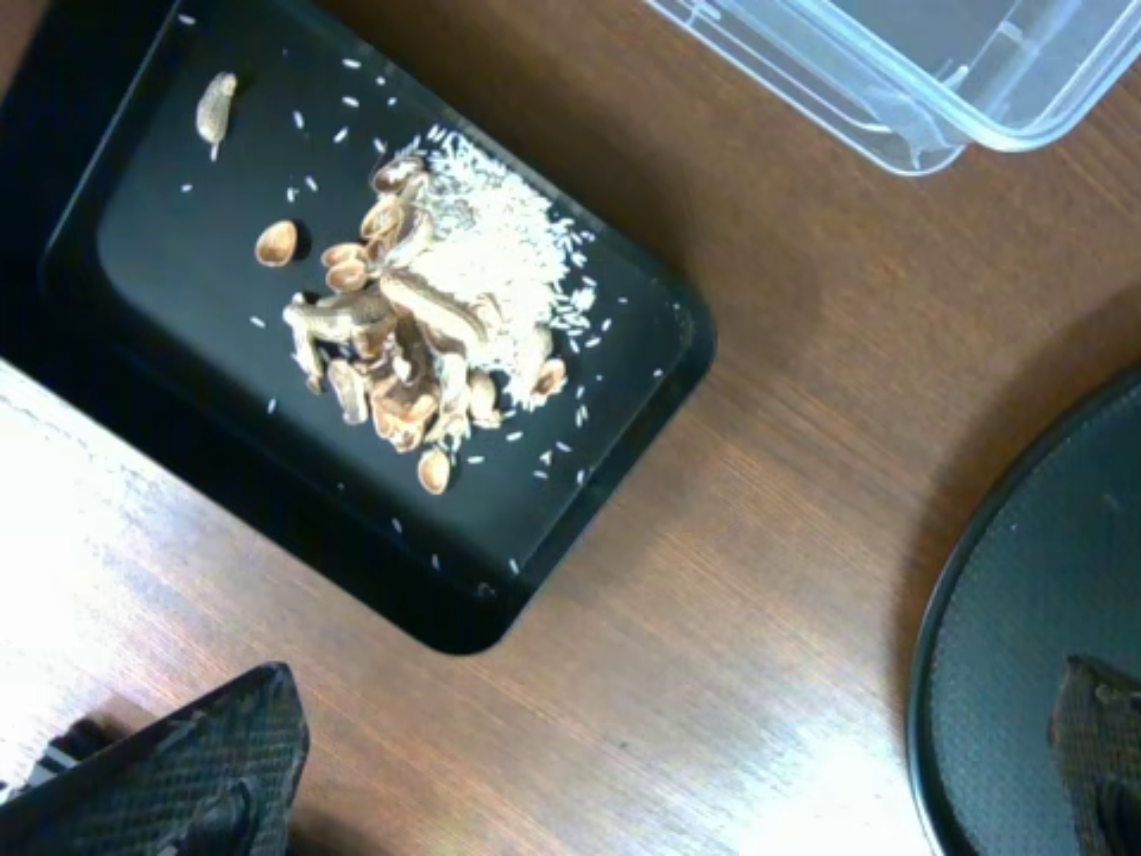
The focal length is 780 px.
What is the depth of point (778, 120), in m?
0.314
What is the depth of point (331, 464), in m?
0.351
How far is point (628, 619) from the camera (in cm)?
36.4
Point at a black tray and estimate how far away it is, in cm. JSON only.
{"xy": [108, 293], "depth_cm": 33.7}
